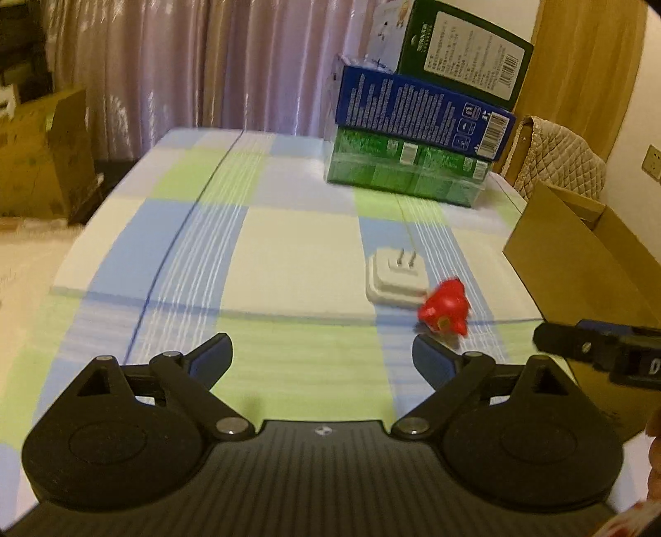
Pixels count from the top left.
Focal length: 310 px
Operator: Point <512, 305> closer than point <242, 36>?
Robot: yes
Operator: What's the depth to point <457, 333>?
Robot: around 25.9cm
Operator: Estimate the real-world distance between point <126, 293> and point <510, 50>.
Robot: around 57.5cm
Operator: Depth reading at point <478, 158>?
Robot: around 43.2cm
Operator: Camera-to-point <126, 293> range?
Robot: around 25.6cm
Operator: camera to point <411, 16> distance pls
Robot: around 29.2cm
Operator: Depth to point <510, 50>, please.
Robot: around 30.6cm
